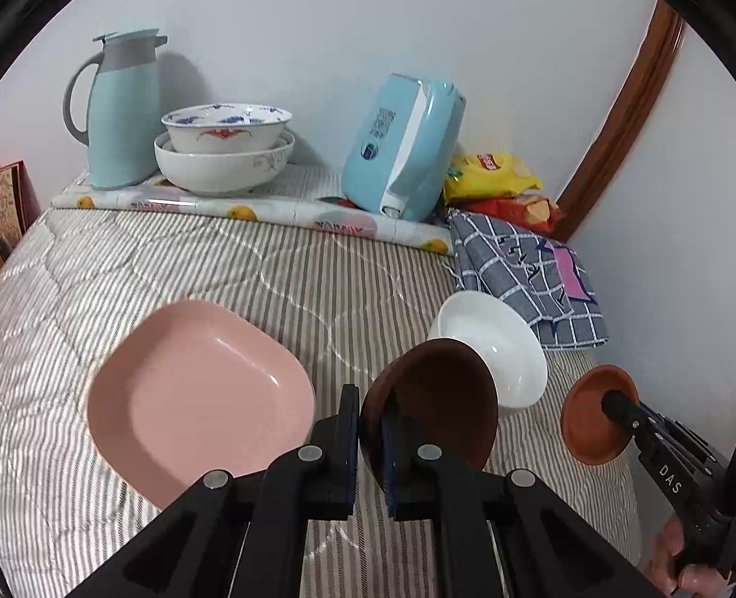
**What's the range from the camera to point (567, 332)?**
Point (567, 332) sits about 373 millimeters away.

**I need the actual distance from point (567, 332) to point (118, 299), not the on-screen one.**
Estimated: 557 millimeters.

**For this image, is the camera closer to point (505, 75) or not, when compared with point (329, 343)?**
No

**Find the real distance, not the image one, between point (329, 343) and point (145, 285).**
197 millimeters

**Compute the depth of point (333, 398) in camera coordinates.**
Its depth is about 235 millimeters.

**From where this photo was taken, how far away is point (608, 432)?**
Maybe 155 millimeters.

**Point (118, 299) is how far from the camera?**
Around 223 millimeters.

